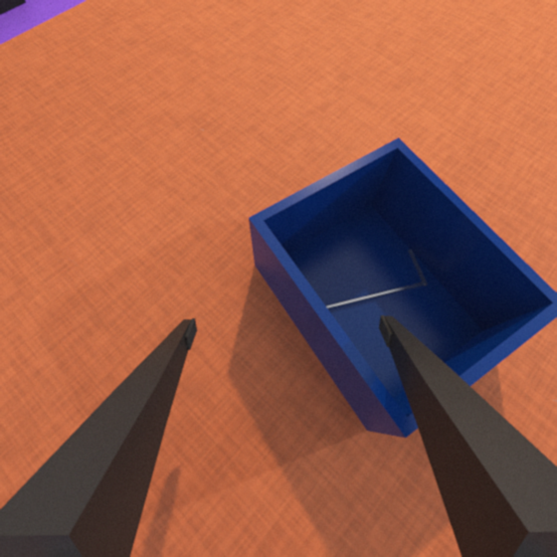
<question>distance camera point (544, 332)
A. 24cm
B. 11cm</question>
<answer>A. 24cm</answer>
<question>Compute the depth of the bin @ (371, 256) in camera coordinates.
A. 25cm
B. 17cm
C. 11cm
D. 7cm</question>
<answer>A. 25cm</answer>
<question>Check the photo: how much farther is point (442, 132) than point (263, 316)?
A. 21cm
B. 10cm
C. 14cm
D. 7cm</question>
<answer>D. 7cm</answer>
